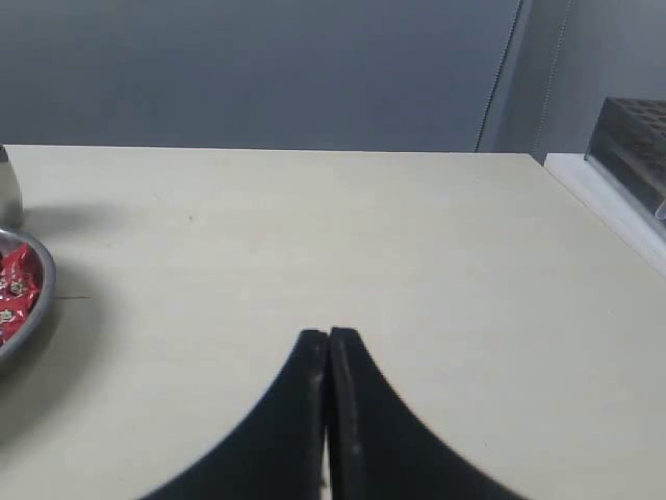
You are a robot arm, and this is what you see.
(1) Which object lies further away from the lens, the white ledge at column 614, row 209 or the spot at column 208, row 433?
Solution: The white ledge at column 614, row 209.
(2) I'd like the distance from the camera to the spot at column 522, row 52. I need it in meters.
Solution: 0.903 m.
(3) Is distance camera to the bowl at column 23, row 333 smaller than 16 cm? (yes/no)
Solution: No.
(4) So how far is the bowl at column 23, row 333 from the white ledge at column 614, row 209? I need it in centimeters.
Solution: 57.1 cm.
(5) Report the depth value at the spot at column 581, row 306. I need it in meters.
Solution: 0.439 m.
